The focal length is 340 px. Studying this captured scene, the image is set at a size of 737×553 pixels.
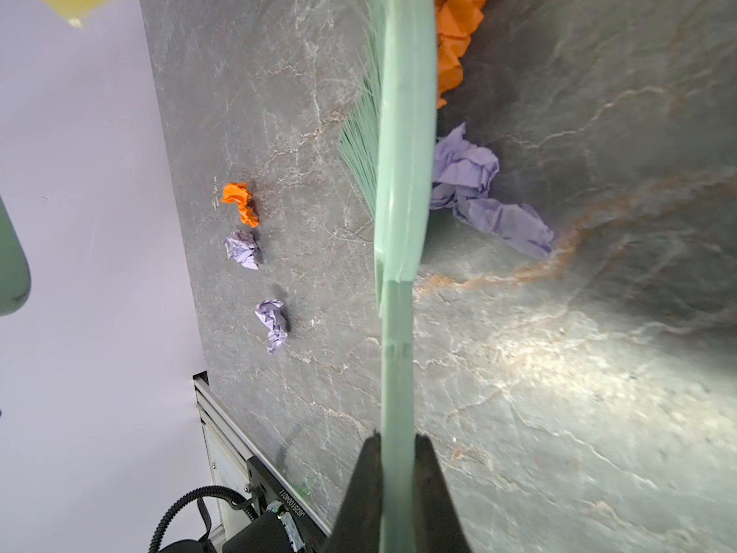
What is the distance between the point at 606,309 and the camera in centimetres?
11.3

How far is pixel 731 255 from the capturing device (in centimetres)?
8.6

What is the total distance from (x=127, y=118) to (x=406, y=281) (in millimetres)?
538

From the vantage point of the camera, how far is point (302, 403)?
315 mm

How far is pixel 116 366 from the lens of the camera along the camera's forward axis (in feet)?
1.800

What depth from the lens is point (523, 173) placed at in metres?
0.124

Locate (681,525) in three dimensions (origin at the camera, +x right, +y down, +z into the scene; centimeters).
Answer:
(10.7, 7.9, 11.0)

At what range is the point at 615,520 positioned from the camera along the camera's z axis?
127mm

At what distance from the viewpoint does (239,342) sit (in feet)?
1.343

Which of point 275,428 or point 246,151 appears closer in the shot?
point 246,151

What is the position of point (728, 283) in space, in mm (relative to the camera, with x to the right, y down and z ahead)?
(102, 2, 88)

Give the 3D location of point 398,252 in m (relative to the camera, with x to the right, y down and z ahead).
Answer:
(0.008, -0.006, 0.087)

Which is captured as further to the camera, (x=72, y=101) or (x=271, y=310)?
(x=72, y=101)

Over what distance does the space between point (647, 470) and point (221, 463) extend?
61.5 centimetres

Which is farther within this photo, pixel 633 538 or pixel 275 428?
pixel 275 428

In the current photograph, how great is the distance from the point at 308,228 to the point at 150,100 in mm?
389

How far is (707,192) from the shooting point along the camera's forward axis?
0.087m

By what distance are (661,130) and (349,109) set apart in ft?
0.471

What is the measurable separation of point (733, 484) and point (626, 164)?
97 mm

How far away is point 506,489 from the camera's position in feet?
0.531

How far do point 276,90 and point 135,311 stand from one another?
0.450m

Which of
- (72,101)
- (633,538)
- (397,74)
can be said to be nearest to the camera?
(397,74)

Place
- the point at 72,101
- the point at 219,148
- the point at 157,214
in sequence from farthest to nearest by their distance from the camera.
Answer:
1. the point at 157,214
2. the point at 72,101
3. the point at 219,148
